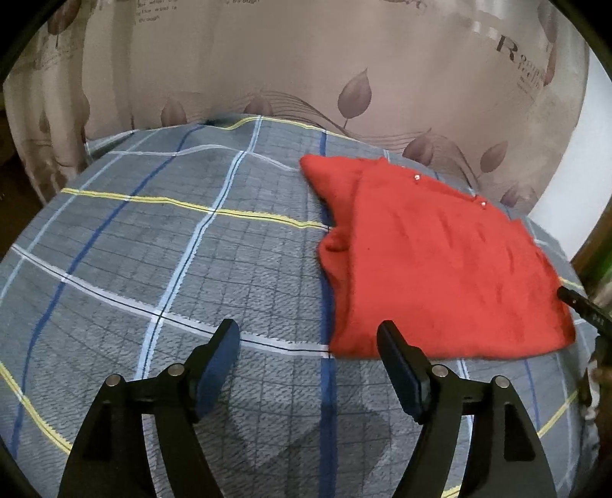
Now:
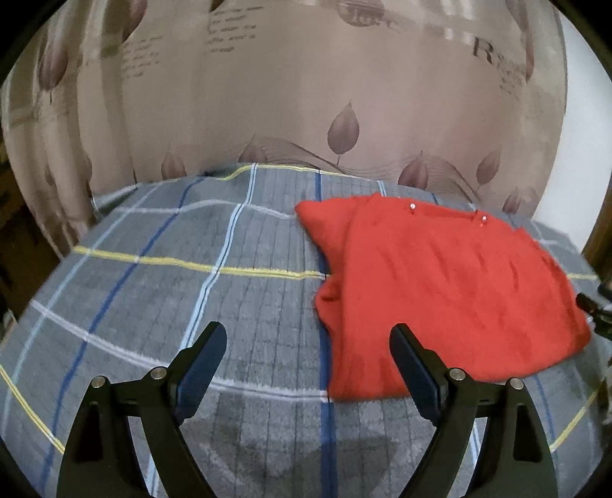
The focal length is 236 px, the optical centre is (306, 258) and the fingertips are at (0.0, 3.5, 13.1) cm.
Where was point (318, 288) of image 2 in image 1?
[321, 239]
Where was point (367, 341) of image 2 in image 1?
[374, 297]
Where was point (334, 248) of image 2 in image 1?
[339, 202]
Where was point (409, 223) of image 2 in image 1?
[413, 192]
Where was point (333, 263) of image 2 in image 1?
[338, 216]
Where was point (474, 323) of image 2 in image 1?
[474, 294]
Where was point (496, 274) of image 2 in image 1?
[495, 254]
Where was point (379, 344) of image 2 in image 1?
[386, 302]
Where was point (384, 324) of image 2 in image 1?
[392, 281]
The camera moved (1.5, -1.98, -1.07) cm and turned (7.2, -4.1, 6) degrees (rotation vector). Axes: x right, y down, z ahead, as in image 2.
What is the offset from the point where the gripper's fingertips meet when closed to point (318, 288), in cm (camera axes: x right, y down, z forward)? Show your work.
Same point in image 1: (321, 239)
Lens distortion: small
Without the rotation = (321, 239) rotated by (-7.2, 4.1, -6) degrees = (337, 266)
Disparity in y = 266 - 288 = -22 px
Pixels from centre = 266 - 258 = 8 px
Depth = (focal length * move down - pixels from centre * move ahead) / disparity = (236 * (-1.98) - 8 * (-1.07)) / (-22) = (-467.28 - (-8.56)) / (-22) = -458.72 / (-22) = 20.9 cm
Right of the camera = (x - centre x) * depth / focal length = (318 - 306) * 20.9 / 236 = 1.1 cm
Down from the camera = (y - centre y) * depth / focal length = (288 - 258) * 20.9 / 236 = 2.7 cm
From the fingertips = (right, down, depth) - fingertips = (1.1, 2.7, 20.9) - (0.0, 3.5, 13.1) = (1.1, -0.8, 7.8) cm
If I closed now, would that point be between the fingertips? no
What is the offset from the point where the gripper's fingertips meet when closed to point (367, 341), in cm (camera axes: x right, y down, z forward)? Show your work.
Same point in image 1: (374, 297)
Lens distortion: small
Without the rotation = (374, 297) rotated by (-7.2, 4.1, -6) degrees = (400, 321)
Disparity in x = 400 - 367 = 33 px
Pixels from centre = 400 - 306 = 94 px
Depth = (focal length * move right - pixels from centre * move ahead) / disparity = (236 * 1.5 - 94 * (-1.07)) / 33 = (354 - (-100.58)) / 33 = 454.58 / 33 = 13.8 cm
Right of the camera: about 3.8 cm
Down from the camera: about 5.2 cm
From the fingertips = (right, down, depth) - fingertips = (3.8, 5.2, 13.8) - (0.0, 3.5, 13.1) = (3.8, 1.7, 0.7) cm
If I closed now, would that point be between the fingertips? no
